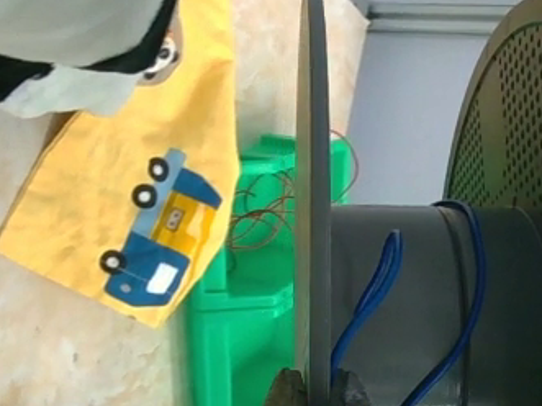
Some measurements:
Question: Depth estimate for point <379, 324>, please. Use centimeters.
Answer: Around 17 cm

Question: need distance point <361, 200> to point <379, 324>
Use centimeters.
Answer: Around 74 cm

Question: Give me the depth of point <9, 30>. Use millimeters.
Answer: Around 263 mm

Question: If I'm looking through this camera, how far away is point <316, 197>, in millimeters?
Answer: Around 124 mm

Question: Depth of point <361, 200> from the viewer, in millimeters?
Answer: Around 903 mm

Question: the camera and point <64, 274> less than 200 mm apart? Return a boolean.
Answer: False

